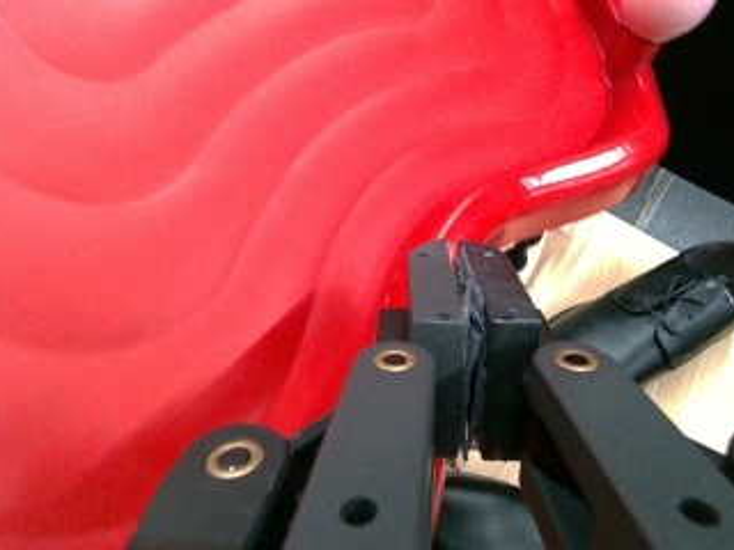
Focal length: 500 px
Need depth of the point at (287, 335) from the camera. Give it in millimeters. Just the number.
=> 119
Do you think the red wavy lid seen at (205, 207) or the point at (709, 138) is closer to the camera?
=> red wavy lid seen at (205, 207)
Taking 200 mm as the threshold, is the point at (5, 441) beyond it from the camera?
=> no
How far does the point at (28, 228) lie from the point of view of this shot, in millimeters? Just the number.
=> 95
